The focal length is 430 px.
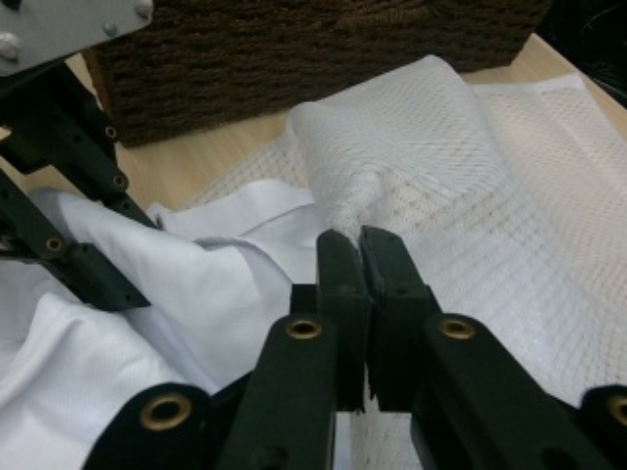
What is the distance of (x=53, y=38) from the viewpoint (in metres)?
0.11

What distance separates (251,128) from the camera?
1.017ft

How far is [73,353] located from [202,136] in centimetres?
17.6

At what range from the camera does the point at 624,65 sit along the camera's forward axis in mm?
1591

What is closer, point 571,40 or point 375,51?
point 375,51

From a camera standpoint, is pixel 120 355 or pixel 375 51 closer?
pixel 120 355

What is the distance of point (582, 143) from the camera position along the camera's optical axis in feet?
1.17

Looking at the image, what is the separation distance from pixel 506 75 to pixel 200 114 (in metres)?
0.30

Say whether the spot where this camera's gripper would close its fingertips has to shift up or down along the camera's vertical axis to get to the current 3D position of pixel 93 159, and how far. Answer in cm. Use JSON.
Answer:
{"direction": "up", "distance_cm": 3.8}

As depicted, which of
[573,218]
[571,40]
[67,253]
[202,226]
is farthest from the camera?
[571,40]

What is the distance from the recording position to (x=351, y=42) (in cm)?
30.0

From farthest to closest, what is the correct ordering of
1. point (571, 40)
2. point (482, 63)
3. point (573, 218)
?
point (571, 40) > point (482, 63) > point (573, 218)

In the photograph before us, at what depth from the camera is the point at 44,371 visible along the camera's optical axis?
0.17 m

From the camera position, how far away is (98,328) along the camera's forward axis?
0.550 feet

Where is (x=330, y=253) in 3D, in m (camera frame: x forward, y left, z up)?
(0.095, -0.004, -0.004)

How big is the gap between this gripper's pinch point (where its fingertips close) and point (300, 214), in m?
0.13

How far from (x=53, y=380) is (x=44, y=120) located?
0.335 ft

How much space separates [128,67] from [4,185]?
120mm

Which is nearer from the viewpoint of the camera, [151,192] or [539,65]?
[151,192]

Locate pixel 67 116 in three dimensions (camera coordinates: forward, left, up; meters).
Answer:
(0.171, 0.099, 0.048)

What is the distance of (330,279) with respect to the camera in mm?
84

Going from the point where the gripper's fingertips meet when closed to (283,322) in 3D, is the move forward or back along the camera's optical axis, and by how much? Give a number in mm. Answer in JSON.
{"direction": "back", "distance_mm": 39}

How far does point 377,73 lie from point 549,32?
64.61 inches

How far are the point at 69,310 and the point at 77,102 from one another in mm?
85

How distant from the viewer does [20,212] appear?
0.15 meters

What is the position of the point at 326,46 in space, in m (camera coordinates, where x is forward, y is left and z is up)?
(0.293, -0.009, 0.130)

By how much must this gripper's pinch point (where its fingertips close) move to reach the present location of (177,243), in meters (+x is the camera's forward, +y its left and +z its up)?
(0.061, 0.065, 0.003)
